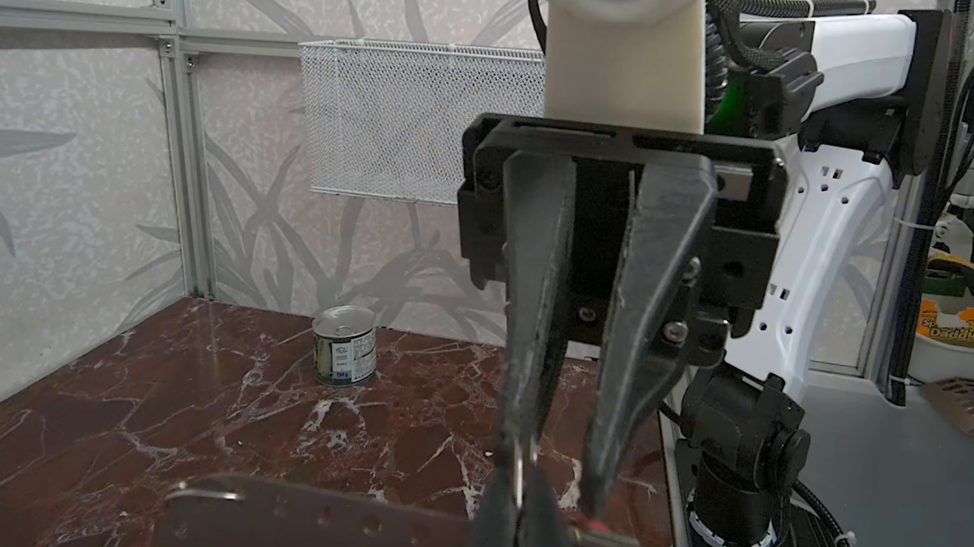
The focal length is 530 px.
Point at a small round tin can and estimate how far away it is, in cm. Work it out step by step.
Pixel: (344, 326)
Edges: (315, 345), (375, 344)
Size in pixels = √((375 - 315)² + (345 - 344)²) = 60 px
Actual size ≈ 6.7 cm
Distance = focal length · actual size / size in pixels = 530 · 6.7 / 60 = 59.2 cm
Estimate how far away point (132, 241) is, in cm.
75.8
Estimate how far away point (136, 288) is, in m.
0.768
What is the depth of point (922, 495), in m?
0.521
